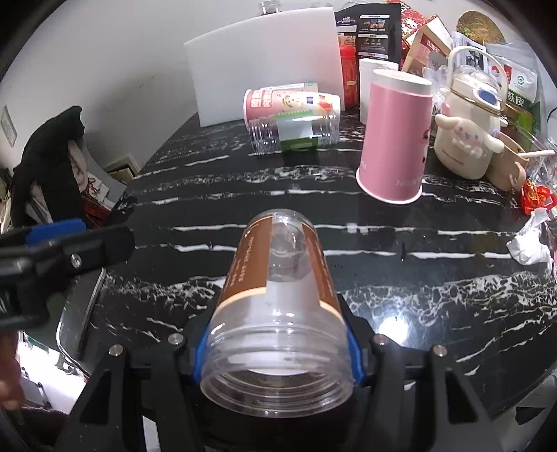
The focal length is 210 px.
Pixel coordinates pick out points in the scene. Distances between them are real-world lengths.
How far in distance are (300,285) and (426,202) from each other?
222 mm

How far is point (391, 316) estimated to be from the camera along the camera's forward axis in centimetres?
14.7

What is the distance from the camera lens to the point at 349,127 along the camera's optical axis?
1.124ft

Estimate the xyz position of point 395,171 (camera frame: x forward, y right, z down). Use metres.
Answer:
(0.189, 0.122, -0.071)

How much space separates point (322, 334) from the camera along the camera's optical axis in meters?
0.068

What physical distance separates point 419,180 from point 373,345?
20.6 cm

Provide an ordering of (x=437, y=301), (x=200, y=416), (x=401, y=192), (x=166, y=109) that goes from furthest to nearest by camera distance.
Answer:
(x=166, y=109) → (x=401, y=192) → (x=437, y=301) → (x=200, y=416)

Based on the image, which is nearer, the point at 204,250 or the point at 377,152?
the point at 377,152

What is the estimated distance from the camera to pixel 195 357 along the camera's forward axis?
7.0 cm

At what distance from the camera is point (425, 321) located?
0.136 metres

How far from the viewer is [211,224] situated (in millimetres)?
244

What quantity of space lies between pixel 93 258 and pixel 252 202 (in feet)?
0.657

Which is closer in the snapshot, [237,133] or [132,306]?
[132,306]

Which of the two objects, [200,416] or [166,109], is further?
[166,109]

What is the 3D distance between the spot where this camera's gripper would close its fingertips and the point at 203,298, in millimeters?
93

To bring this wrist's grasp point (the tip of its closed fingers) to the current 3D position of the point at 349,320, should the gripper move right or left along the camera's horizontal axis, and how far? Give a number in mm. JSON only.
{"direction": "right", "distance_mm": 31}

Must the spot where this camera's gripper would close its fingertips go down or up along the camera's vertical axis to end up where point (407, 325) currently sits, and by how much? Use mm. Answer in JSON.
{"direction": "down", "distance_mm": 33}

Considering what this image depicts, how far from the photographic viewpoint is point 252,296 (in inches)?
3.09

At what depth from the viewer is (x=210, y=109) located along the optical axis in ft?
1.432

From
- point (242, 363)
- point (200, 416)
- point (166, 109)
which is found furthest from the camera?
point (166, 109)

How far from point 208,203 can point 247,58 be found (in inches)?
13.75

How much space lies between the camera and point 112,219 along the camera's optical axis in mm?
308

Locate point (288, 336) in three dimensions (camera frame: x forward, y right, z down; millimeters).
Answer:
(65, 4, 32)

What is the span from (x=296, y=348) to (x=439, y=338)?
14.9cm

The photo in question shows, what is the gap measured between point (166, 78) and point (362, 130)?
2.265ft

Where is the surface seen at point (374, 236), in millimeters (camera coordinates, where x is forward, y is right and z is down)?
(195, 95, -3)

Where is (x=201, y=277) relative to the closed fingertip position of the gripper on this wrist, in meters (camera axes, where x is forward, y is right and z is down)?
(0.073, -0.077, 0.001)
